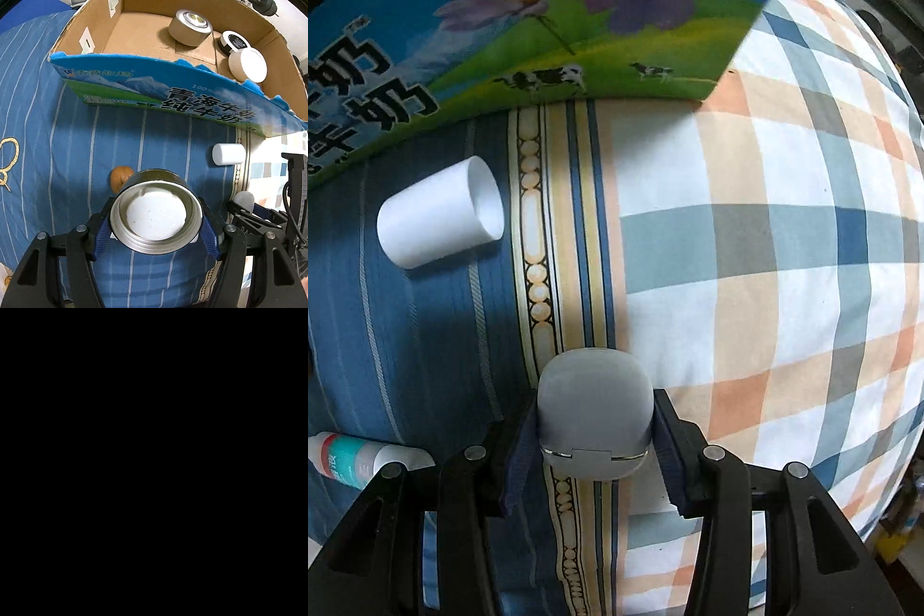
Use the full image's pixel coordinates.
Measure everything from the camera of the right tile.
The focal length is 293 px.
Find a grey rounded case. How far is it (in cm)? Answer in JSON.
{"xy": [594, 418], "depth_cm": 10.2}
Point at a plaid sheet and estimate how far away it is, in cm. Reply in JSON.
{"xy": [785, 237], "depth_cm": 10.5}
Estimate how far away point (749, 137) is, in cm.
9.8
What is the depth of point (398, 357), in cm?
11.8
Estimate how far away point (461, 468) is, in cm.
6.6
